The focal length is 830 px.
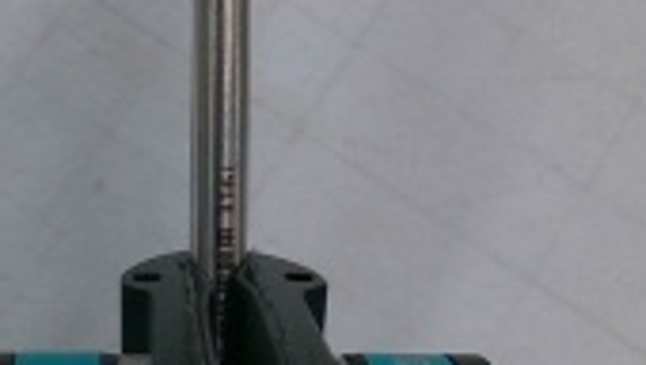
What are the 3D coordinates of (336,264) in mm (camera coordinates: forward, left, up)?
(147, -2, -14)

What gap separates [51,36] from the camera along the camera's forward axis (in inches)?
5.84

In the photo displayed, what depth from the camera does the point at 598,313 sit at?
0.509ft

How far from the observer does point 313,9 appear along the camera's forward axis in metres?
0.161

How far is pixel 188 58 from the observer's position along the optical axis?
6.02 inches

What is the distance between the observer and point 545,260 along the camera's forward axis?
0.512 ft

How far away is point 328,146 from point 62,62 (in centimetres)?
5.0

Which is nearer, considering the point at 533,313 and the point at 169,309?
the point at 169,309

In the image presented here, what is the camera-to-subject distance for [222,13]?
0.091 m

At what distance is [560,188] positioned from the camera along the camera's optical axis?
0.161 m

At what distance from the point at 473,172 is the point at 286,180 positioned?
0.034 metres

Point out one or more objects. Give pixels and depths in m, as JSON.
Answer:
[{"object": "thin steel shaft", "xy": [214, 115], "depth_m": 0.092}]

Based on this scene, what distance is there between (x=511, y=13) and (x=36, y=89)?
8.9 centimetres

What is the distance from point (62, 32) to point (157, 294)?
0.260 ft

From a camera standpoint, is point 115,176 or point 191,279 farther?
point 115,176

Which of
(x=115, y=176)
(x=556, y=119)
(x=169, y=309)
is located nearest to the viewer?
(x=169, y=309)

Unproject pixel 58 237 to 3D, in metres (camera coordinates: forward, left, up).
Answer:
(0.137, 0.045, -0.009)

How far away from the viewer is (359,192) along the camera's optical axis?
0.499 ft
